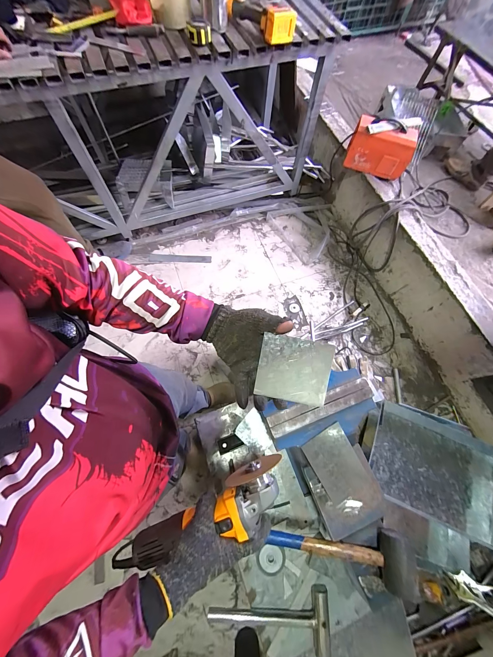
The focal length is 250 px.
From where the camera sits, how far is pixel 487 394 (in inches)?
46.56

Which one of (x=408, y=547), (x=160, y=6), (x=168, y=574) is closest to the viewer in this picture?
(x=168, y=574)

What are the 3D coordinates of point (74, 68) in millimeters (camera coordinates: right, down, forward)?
(-580, -877, 831)

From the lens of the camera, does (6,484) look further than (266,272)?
No

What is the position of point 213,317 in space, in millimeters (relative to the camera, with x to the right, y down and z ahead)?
(-54, -19, 404)

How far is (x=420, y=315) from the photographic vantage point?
136.2 centimetres

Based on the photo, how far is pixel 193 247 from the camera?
1.646 metres

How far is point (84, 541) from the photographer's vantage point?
250 mm

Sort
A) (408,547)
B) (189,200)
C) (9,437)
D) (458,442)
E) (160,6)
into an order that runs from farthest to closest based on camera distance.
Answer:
(189,200)
(160,6)
(458,442)
(408,547)
(9,437)

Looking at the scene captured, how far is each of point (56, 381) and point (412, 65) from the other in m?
2.932

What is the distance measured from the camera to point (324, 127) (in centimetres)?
153.1

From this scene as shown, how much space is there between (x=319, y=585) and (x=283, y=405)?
2.037ft

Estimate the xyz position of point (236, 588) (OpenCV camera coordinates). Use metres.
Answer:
(-0.041, 1.084, 1.028)

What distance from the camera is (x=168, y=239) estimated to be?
5.412 ft

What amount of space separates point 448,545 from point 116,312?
1.007 m

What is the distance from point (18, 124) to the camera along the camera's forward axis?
67.99 inches

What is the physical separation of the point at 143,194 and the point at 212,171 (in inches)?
18.73

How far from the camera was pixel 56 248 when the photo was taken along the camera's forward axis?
280 millimetres

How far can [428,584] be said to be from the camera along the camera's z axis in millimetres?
1061

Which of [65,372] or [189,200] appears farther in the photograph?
[189,200]

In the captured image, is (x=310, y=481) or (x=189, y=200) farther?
(x=189, y=200)

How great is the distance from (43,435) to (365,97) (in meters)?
2.565

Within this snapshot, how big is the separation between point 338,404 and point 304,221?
151.8 cm
